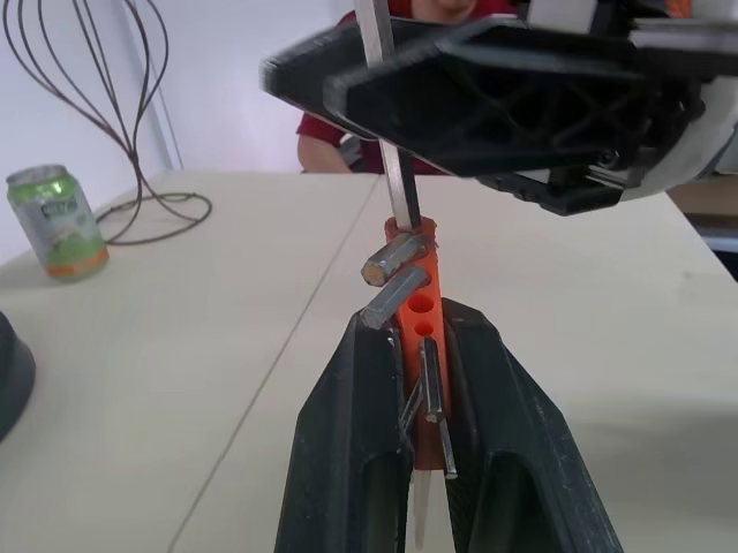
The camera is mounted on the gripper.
From where the picture was taken, the red-orange hex key holder at (421, 300) is about 3.3 in away.
Seen from the camera, point (437, 324) lies at a depth of 3.2 in.
The red-orange hex key holder at (421, 300) and point (391, 379) are 0.8 in apart.
Point (411, 121) sits 3.0 in from the camera.
In this image, the depth of point (34, 424) is roughly 12.6 in.
In this image, the depth of point (501, 95) is roughly 3.2 in.
Comparing point (534, 425) with point (671, 136), the nearer to the camera is point (534, 425).
From where the picture was taken, point (391, 379) is about 2.7 in away.
